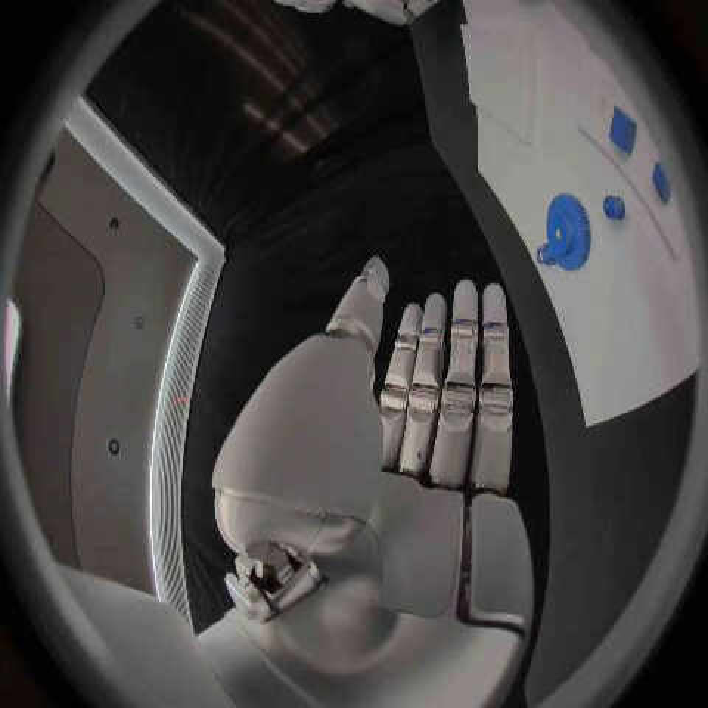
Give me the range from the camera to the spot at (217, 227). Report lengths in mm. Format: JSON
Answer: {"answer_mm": 1410}
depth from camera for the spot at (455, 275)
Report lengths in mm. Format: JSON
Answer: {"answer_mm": 663}
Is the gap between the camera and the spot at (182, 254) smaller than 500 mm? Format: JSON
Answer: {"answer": false}
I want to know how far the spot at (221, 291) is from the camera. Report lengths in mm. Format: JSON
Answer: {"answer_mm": 1395}
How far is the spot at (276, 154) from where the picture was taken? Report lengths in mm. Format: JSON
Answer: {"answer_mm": 1044}
